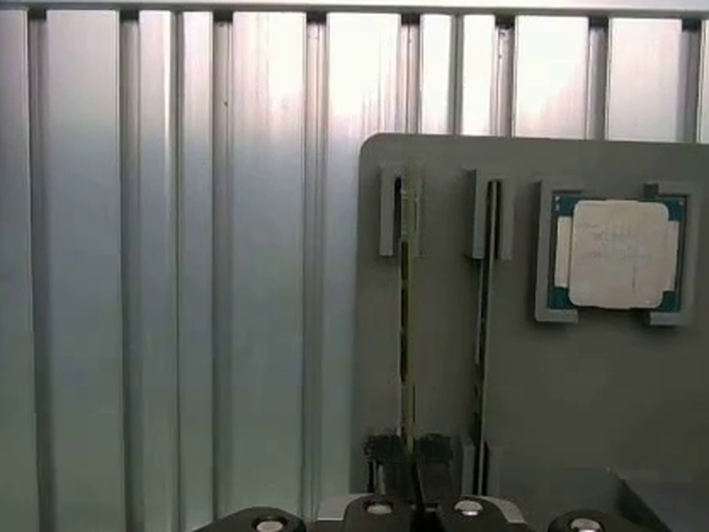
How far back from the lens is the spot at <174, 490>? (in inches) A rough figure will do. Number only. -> 12
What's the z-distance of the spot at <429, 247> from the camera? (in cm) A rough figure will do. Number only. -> 28
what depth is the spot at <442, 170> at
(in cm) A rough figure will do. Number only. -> 28
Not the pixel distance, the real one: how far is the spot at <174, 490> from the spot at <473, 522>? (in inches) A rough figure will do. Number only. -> 9
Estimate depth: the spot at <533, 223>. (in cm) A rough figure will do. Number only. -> 28
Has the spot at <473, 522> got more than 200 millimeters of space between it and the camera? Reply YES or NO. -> NO
